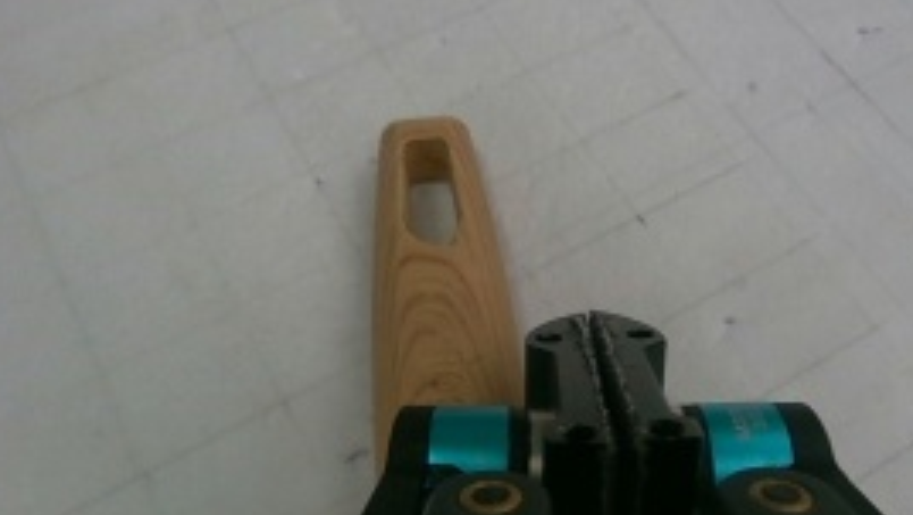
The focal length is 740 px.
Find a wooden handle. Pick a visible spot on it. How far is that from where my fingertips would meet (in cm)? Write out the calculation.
Where the fingertips would meet: pixel (568, 393), depth ~ 11.2 cm
Wooden handle: pixel (447, 339), depth ~ 10.1 cm
Ahead = object depth - fingertip depth = 10.1 - 11.2 = -1.1 cm
Right of the fingertips ~ -1.7 cm
Down from the fingertips ~ -0.8 cm
Straight-line distance = sqrt(ahead**2 + right**2 + down**2) = sqrt((-1.1)**2 + (-1.7)**2 + (-0.8)**2) = 2.2 cm
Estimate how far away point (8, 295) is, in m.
0.13
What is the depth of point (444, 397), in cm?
9.6
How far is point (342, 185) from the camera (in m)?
0.14
